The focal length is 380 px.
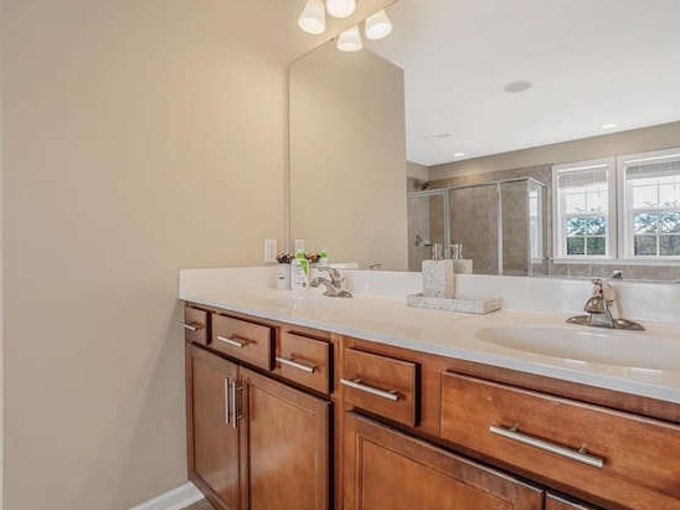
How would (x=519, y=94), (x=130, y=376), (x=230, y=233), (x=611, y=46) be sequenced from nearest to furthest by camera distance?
(x=611, y=46)
(x=519, y=94)
(x=130, y=376)
(x=230, y=233)

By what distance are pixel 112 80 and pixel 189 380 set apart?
1.21 metres

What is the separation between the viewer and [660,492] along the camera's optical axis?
53 centimetres

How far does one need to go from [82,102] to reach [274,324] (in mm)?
1067

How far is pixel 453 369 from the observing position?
75cm

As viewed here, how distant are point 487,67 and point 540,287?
77 cm

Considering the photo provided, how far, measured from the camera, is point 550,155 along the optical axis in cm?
118

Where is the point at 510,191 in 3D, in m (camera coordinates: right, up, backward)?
(0.56, 0.21, -1.27)

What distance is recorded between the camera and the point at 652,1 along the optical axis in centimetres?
101

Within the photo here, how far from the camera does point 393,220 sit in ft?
5.27

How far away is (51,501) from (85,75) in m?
1.50

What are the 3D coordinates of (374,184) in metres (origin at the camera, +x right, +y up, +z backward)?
(0.15, 0.32, -1.71)

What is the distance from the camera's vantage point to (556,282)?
3.70 ft

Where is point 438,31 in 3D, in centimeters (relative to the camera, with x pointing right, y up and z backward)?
(37, 85, -146)

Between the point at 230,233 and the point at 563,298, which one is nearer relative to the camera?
the point at 563,298

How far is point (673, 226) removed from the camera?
989 millimetres

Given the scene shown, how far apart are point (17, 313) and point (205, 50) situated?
1274 millimetres

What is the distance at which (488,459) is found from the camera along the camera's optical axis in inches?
27.6

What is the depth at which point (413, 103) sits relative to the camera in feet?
4.96

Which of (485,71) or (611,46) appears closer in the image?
(611,46)

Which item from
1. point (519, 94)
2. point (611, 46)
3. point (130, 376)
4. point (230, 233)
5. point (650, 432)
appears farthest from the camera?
point (230, 233)

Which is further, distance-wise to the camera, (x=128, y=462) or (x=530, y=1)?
(x=128, y=462)

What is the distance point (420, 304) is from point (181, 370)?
1.05 m
